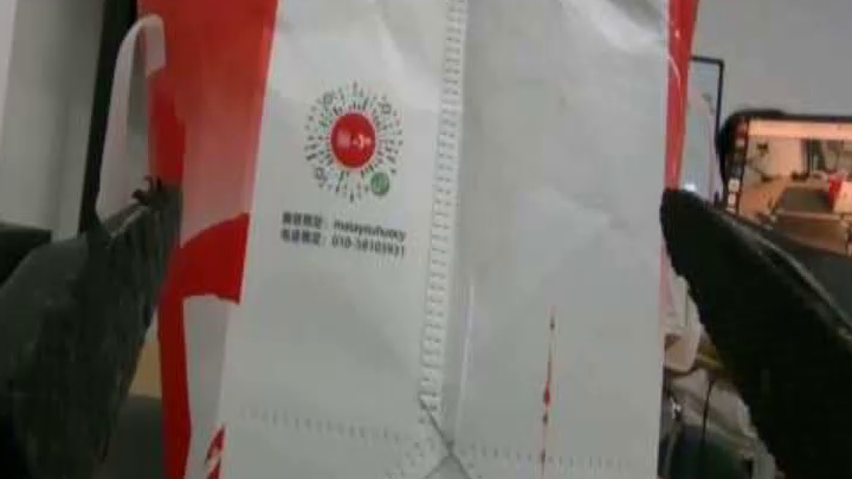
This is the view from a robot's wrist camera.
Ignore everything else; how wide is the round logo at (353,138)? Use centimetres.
4.6 cm.
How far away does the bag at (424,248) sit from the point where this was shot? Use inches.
10.5 in.
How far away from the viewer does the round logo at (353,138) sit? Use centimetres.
27.6 cm.
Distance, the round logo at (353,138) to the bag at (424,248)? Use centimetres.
5.2 cm.
